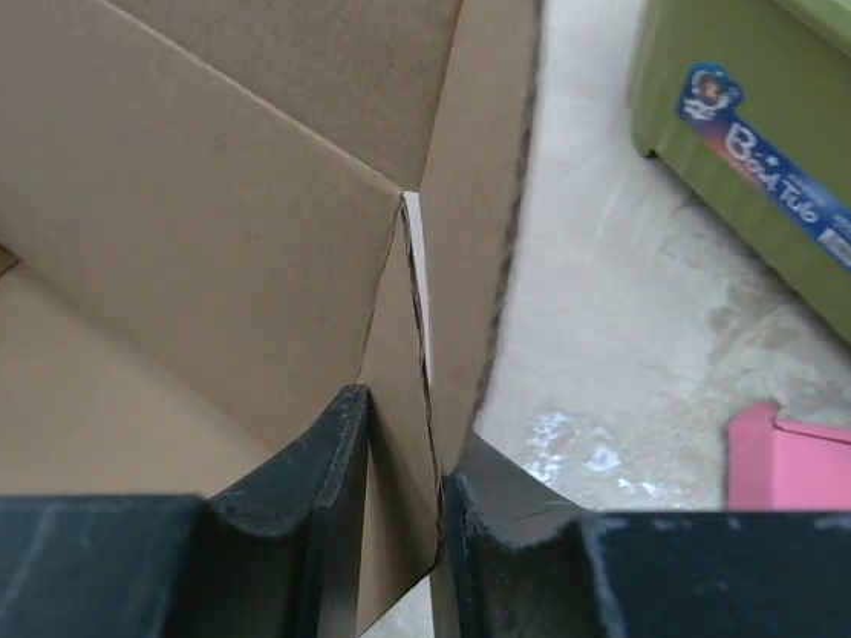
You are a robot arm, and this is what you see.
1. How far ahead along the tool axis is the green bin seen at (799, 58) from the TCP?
5.7 inches
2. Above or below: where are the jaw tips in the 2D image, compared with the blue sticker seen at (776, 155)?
below
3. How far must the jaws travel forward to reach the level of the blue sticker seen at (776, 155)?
5.9 inches
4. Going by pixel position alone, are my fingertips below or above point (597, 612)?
above
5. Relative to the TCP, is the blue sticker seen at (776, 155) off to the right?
yes
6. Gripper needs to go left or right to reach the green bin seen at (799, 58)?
right
